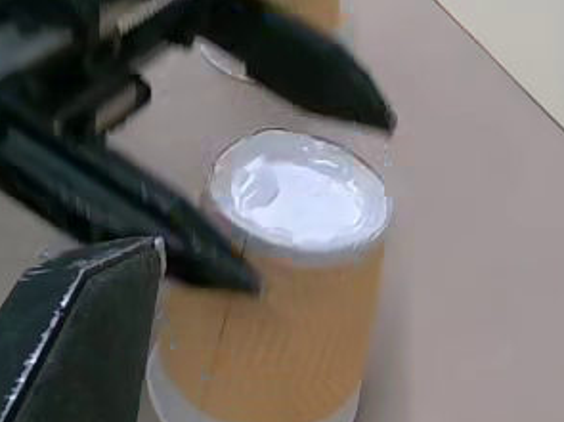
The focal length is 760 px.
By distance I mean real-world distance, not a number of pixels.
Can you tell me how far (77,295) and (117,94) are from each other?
0.551 feet

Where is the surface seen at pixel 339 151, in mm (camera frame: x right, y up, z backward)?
(17, 17, -216)

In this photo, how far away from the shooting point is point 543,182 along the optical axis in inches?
13.37

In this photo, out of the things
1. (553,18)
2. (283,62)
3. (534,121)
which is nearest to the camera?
(283,62)

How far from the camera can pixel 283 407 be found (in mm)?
215

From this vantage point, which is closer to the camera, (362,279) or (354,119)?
(362,279)

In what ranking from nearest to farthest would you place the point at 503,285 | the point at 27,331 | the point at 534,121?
the point at 27,331, the point at 503,285, the point at 534,121

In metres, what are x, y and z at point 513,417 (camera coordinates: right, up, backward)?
(0.081, -0.072, -0.258)

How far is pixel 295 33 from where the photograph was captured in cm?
23.6

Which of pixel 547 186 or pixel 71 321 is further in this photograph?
pixel 547 186

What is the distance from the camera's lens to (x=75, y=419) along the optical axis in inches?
2.80

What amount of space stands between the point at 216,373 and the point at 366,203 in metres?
0.062

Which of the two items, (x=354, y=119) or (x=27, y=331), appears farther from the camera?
(x=354, y=119)

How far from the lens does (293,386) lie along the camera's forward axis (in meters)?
0.212

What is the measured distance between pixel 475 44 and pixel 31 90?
274 millimetres

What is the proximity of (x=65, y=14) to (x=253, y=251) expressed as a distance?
7.9 cm

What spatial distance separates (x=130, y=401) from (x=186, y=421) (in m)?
0.140

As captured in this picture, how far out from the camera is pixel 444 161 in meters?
0.343

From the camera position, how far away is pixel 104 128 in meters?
0.235

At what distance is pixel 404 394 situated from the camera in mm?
260

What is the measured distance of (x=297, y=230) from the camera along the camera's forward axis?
194 millimetres

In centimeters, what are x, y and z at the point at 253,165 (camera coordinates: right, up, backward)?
(-0.7, 1.2, -20.6)
